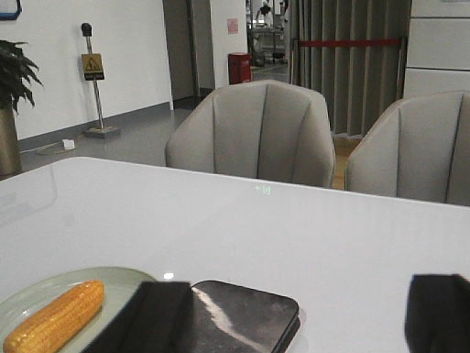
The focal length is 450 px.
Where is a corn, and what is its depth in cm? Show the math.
Pixel: (33, 342)
Edges: (42, 309), (68, 340)
Size in pixels = √((68 - 42)² + (340 - 309)²) = 40 px
Real size ≈ 4.4 cm
Depth = focal length × real size / size in pixels = 450 × 4.4 / 40 = 49.5 cm
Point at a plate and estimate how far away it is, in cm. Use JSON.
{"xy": [121, 281], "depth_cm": 59.9}
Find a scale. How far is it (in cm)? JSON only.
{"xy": [247, 326], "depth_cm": 47.7}
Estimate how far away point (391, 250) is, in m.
0.710
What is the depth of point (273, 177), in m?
1.298
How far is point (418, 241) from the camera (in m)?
0.739
